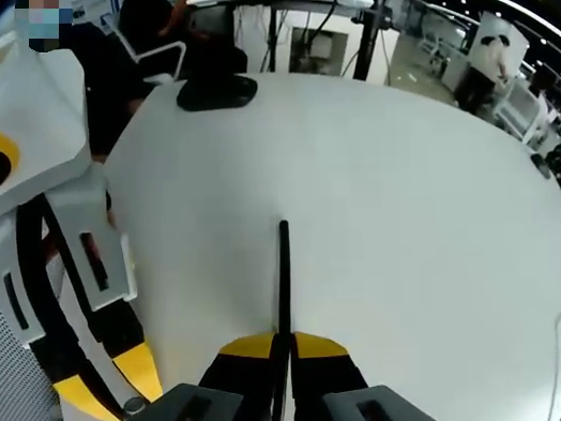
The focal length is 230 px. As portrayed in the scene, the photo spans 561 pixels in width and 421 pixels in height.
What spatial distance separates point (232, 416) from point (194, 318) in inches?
3.54

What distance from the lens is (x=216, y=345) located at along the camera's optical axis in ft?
0.365

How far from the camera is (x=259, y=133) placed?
0.711 feet

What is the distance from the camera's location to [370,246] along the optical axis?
0.503 feet

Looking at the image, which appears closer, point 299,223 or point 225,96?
point 299,223

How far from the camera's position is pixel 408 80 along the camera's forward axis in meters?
2.250

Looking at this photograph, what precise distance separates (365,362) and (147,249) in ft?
0.546

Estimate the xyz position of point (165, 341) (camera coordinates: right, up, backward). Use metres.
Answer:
(-0.071, -0.079, -0.109)

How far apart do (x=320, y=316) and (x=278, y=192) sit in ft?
0.317

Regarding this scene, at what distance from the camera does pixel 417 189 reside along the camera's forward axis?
190 millimetres

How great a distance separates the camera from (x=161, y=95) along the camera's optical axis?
0.271 m

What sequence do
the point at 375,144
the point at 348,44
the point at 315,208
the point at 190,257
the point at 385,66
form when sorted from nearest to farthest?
the point at 190,257 → the point at 315,208 → the point at 375,144 → the point at 348,44 → the point at 385,66

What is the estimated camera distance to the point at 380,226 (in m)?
0.164

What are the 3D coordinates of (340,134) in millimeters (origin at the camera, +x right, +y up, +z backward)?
(64, 81, -225)

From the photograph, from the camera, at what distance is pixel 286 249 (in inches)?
5.76

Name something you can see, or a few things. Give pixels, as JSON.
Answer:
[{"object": "cable", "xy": [284, 268]}]

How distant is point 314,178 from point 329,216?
0.126 ft

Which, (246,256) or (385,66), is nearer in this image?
(246,256)
